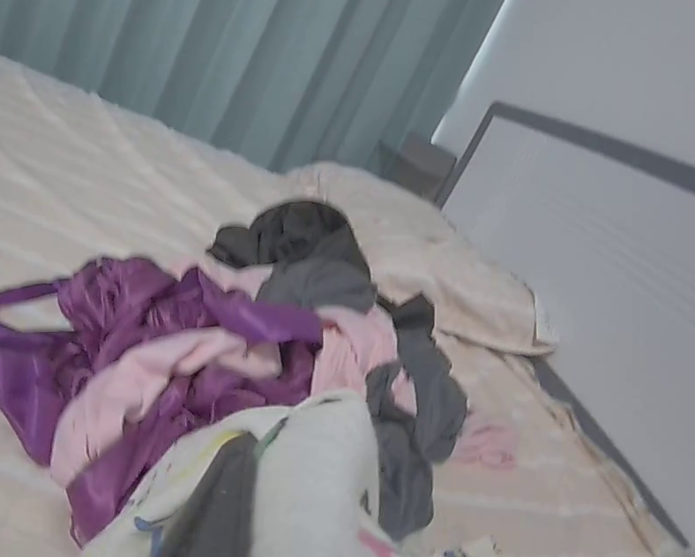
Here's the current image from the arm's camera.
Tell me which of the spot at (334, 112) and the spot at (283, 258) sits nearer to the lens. spot at (283, 258)
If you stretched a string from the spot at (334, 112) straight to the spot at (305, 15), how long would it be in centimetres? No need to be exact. 36
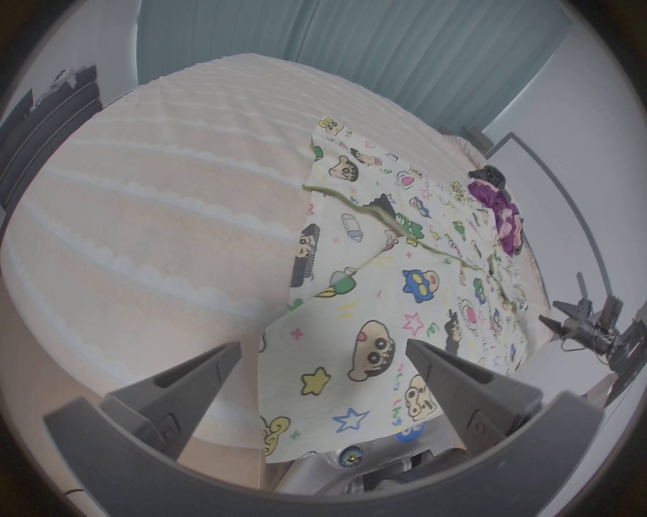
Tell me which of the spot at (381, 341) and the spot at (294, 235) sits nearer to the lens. spot at (381, 341)
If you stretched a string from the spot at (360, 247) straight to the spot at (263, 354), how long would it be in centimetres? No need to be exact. 13
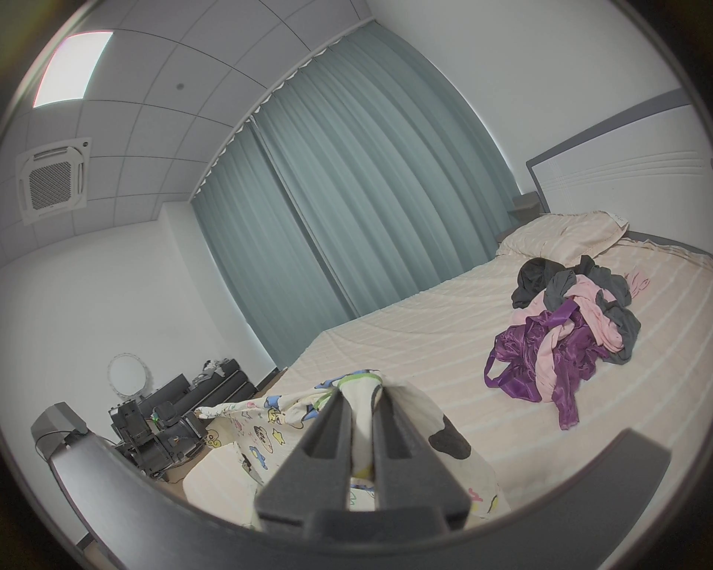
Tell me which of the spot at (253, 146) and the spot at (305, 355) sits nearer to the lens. spot at (305, 355)
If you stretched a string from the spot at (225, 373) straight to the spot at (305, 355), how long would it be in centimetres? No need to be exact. 143
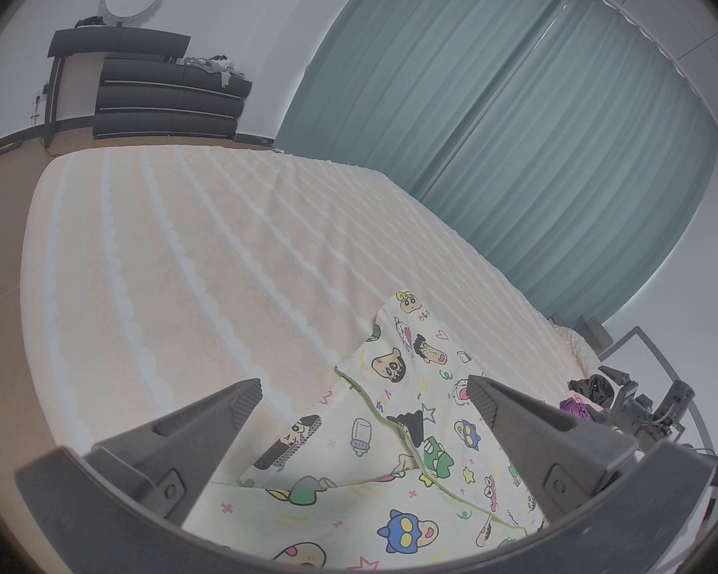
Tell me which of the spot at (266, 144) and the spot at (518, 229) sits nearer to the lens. spot at (518, 229)
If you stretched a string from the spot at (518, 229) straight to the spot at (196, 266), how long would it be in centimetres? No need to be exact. 162
